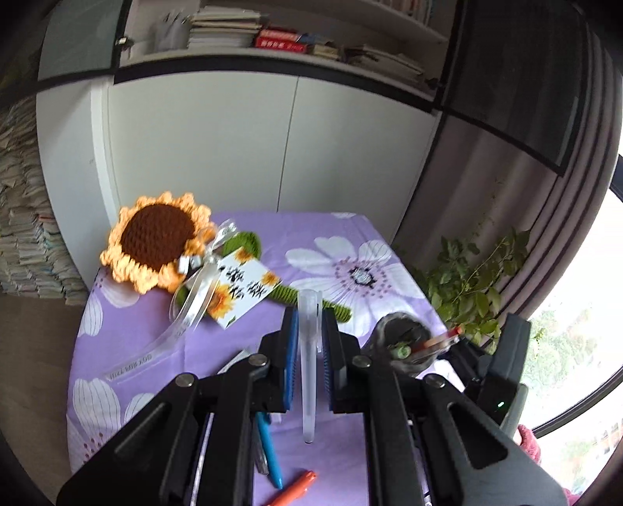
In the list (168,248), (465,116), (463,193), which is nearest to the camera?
(168,248)

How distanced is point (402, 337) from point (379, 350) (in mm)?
40

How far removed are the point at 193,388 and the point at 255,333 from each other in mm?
243

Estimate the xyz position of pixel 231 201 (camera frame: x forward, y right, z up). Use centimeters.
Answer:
(68.2, -24.7, 15.9)

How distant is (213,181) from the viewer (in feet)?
2.029

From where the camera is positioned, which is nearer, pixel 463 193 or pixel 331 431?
pixel 331 431

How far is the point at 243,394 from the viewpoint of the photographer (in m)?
0.060

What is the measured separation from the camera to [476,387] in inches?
6.36

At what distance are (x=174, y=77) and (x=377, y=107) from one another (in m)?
0.578

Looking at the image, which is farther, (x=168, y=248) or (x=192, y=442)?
(x=168, y=248)

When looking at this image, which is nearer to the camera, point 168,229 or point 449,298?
point 168,229

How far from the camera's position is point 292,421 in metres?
0.213

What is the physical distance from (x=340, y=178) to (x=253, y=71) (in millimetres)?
434

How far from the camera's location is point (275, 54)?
1.454 ft

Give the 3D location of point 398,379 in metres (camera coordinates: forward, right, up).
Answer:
(0.069, 0.029, -0.042)

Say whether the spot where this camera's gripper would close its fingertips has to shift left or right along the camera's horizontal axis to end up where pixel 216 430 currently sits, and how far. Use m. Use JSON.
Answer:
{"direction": "left", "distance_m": 0.024}

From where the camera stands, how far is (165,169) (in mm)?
541

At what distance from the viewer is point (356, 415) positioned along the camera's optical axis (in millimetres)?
230

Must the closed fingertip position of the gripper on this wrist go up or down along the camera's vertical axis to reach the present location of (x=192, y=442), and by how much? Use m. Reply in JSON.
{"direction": "down", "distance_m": 0.019}

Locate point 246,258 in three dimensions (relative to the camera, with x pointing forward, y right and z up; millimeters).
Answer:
(348, -99, -6)

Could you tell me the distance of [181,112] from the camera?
0.458 m

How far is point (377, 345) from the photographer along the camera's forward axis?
0.677 feet

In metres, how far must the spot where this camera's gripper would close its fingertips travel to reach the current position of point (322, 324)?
0.022

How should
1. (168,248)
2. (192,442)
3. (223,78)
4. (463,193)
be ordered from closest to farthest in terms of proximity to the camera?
(192,442) → (168,248) → (223,78) → (463,193)

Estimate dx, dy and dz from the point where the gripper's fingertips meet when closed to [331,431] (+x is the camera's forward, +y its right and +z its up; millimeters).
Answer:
(80, 21, -161)

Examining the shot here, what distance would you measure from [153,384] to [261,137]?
1.988 feet

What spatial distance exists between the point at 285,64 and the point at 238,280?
55.2 cm
